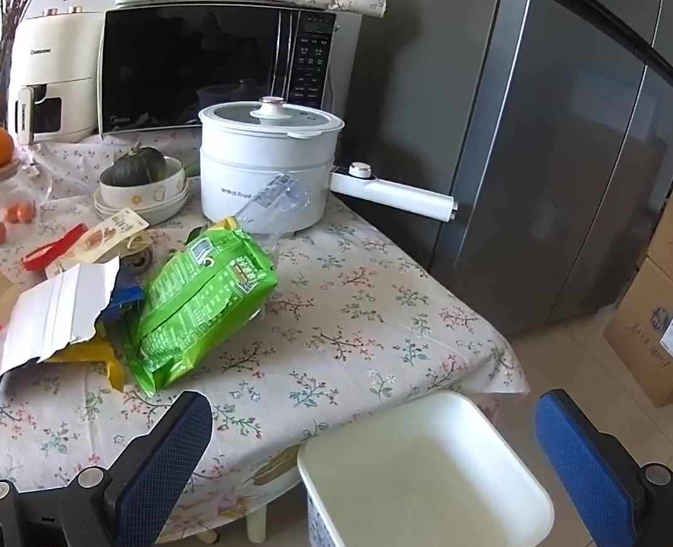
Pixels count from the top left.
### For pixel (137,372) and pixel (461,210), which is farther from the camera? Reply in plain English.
Pixel (461,210) is deeper.

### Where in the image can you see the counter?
(348,344)

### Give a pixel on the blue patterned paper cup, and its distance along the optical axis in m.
I don't see any blue patterned paper cup in this image.

